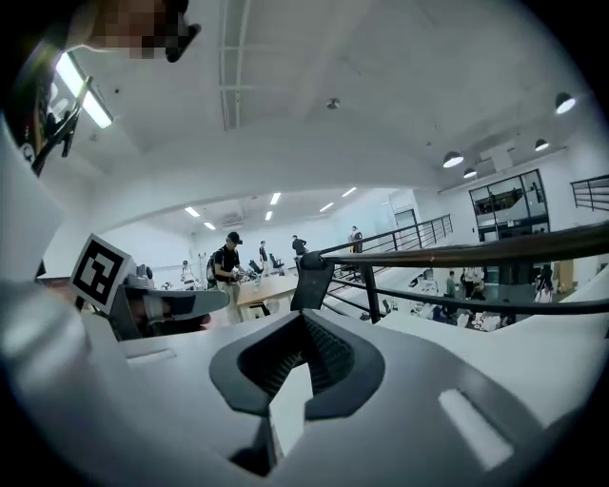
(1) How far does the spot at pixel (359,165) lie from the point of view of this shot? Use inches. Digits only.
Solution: 113.1
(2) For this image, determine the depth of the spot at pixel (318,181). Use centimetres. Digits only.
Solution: 254.7
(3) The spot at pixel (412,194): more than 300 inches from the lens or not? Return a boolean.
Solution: False
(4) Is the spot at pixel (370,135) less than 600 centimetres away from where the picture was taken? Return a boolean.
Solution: True
